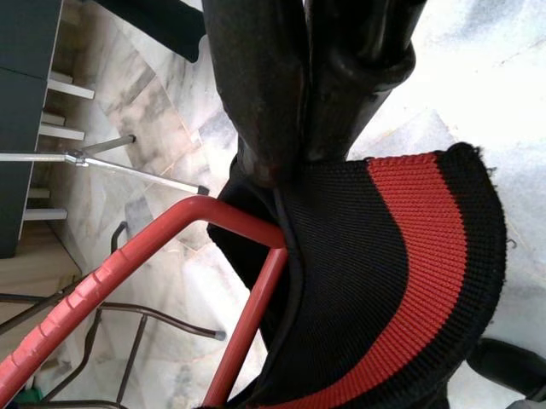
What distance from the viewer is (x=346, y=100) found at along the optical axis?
0.215 feet

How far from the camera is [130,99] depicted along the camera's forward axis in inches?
51.45

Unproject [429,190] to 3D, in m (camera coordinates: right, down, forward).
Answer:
(0.027, -0.003, 0.059)

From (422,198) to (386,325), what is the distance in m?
0.025

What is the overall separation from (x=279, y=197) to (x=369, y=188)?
0.034 meters

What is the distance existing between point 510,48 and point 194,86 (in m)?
0.829

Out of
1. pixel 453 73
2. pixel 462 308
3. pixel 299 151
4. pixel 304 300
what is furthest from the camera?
pixel 453 73

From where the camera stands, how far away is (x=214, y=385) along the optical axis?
0.473 feet

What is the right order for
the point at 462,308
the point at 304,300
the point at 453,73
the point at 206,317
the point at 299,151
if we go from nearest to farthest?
the point at 462,308, the point at 299,151, the point at 304,300, the point at 453,73, the point at 206,317

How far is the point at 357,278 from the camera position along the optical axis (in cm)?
7.3

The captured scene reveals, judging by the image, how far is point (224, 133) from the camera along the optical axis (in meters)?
0.986

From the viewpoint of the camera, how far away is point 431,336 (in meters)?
0.058

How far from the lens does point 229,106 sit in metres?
0.063

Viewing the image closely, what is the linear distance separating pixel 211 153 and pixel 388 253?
0.990 meters

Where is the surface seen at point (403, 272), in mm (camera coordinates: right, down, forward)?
(25, 12, 64)

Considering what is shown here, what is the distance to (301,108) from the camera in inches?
2.57

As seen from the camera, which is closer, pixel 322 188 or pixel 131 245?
pixel 322 188

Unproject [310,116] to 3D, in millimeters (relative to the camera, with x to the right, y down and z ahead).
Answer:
(8, -19, 70)

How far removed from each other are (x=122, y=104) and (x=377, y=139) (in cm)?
106.3

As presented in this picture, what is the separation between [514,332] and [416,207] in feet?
2.272

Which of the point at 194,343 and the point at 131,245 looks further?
the point at 194,343

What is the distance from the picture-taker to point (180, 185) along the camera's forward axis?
99.4cm
